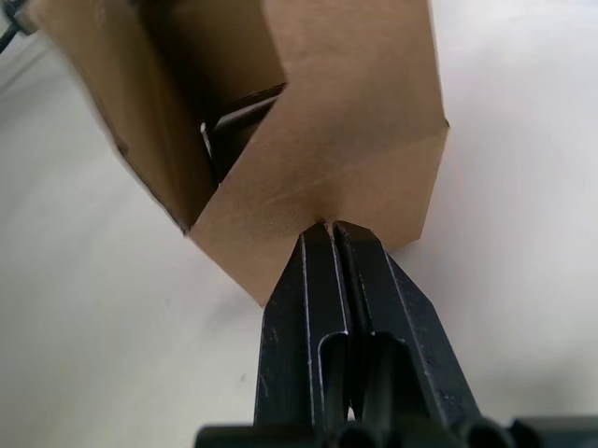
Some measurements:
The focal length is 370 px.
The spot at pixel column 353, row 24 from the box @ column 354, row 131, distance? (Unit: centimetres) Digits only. 2.2
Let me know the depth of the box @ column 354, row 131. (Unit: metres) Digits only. 0.082
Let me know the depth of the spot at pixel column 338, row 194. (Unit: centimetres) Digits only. 9.2
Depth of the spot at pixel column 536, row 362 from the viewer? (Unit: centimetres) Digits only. 9.6
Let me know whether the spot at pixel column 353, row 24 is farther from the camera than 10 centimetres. no
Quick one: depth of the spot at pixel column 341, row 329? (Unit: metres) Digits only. 0.061
